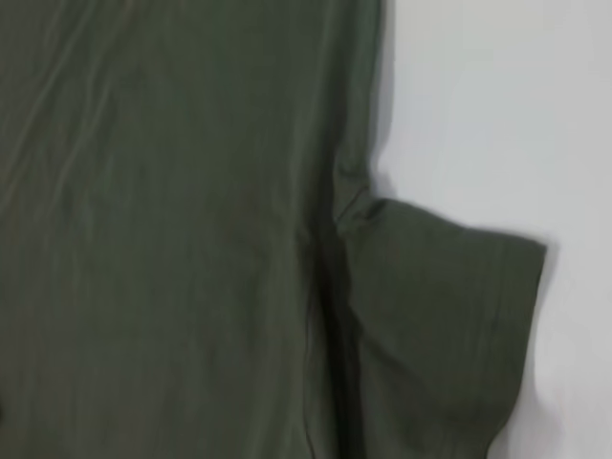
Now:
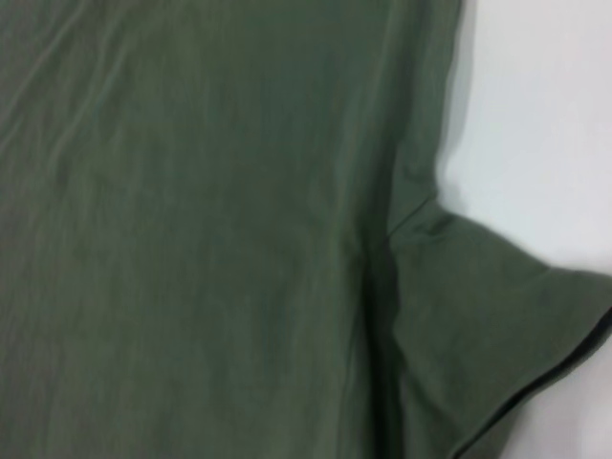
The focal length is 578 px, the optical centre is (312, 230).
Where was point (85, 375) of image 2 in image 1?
[102, 370]
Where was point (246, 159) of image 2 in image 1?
[216, 170]
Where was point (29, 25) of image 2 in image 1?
[25, 71]
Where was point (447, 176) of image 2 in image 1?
[379, 168]
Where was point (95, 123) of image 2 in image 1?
[89, 153]
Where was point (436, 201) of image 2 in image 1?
[369, 191]
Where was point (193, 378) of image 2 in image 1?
[189, 361]
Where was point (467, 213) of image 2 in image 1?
[396, 196]
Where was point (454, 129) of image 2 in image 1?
[382, 127]
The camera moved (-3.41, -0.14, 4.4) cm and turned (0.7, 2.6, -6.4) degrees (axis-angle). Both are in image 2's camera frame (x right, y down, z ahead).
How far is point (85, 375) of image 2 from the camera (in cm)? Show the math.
In image 1: (102, 370)
Lens distortion: small
With the camera's turn undone = (102, 370) rotated by (-0.7, -2.6, 6.4) degrees = (56, 354)
Shift in x = 56 − 85 = -29 px
Pixels from centre = 56 − 312 = -256 px
Depth = (focal length × move right − pixels from centre × move ahead) ÷ shift = (578 × (-3.41) − (-256) × 4.4) ÷ (-29) = (-1970.98 − (-1126.4)) ÷ (-29) = -844.58 ÷ (-29) = 29.1 cm
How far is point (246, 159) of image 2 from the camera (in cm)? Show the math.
In image 1: (216, 170)
Lens distortion: small
With the camera's turn undone = (216, 170) rotated by (-0.7, -2.6, 6.4) degrees = (196, 165)
Shift in x = 196 − 246 = -50 px
Pixels from centre = 196 − 312 = -116 px
Depth = (focal length × move right − pixels from centre × move ahead) ÷ shift = (578 × (-3.41) − (-116) × 4.4) ÷ (-50) = (-1970.98 − (-510.4)) ÷ (-50) = -1460.58 ÷ (-50) = 29.2 cm
